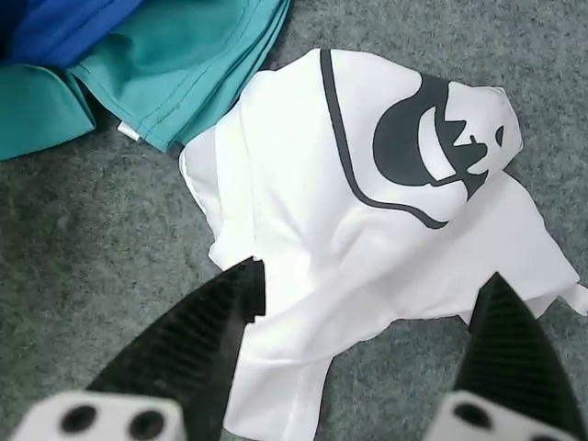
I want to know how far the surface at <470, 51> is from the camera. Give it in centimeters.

About 26.8 centimeters from the camera.

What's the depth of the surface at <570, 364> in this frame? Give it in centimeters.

Close to 25.2 centimeters.

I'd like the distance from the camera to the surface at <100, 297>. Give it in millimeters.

236 millimeters, roughly.

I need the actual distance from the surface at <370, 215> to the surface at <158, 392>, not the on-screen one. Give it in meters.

That's roughly 0.116 meters.

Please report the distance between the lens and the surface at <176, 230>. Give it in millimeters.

Estimated at 242 millimeters.

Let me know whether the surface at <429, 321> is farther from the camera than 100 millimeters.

Yes

